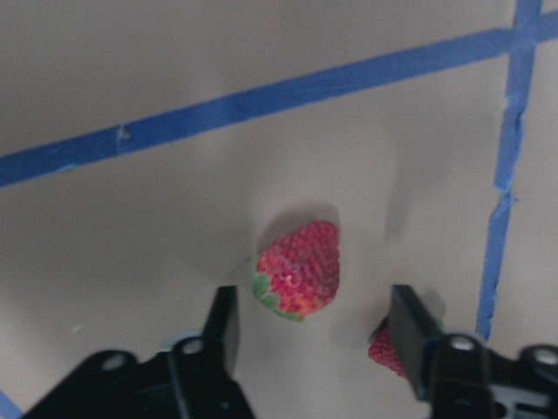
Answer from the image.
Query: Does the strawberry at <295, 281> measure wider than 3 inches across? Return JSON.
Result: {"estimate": false}
